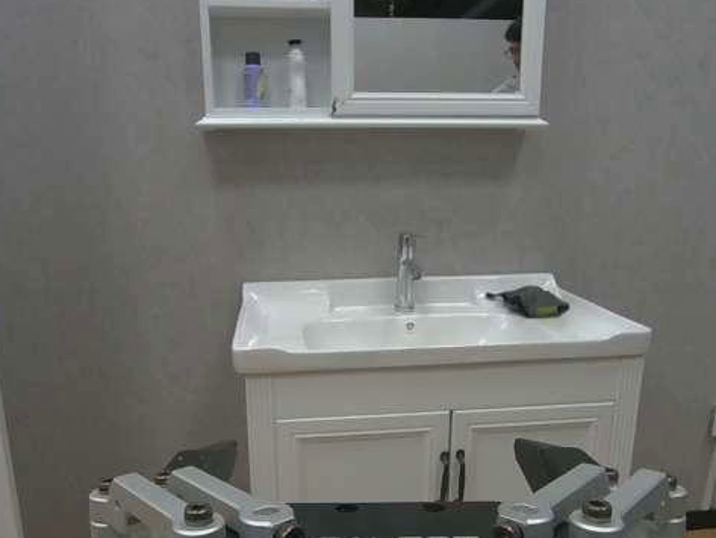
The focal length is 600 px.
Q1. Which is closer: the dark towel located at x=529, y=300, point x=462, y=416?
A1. point x=462, y=416

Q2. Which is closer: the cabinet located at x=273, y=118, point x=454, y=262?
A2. the cabinet located at x=273, y=118

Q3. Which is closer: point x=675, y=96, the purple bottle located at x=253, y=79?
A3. the purple bottle located at x=253, y=79

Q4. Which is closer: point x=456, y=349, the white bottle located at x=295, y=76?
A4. point x=456, y=349

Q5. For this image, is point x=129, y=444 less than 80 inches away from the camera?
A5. Yep

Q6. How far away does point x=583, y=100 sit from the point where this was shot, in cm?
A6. Looks like 152.9 centimetres.

